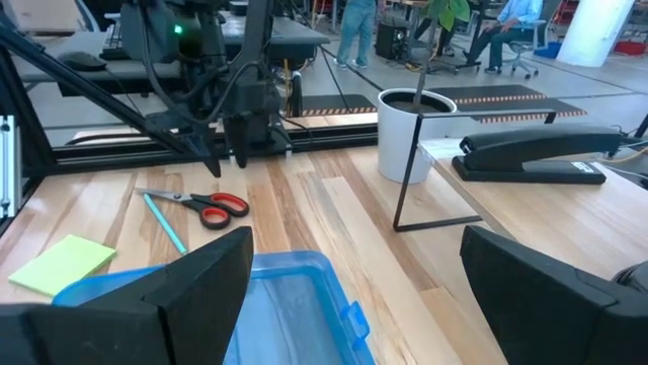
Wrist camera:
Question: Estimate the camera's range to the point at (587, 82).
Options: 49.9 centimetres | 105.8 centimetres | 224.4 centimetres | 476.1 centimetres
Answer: 476.1 centimetres

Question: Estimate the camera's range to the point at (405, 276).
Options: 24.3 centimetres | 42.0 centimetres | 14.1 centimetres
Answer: 42.0 centimetres

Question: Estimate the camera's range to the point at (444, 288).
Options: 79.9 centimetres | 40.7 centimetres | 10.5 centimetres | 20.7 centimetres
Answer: 40.7 centimetres

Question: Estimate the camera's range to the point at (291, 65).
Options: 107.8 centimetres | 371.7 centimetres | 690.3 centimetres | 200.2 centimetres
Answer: 107.8 centimetres

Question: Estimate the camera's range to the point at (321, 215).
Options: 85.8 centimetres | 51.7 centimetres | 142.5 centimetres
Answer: 51.7 centimetres

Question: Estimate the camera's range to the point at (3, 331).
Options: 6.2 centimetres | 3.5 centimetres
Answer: 3.5 centimetres

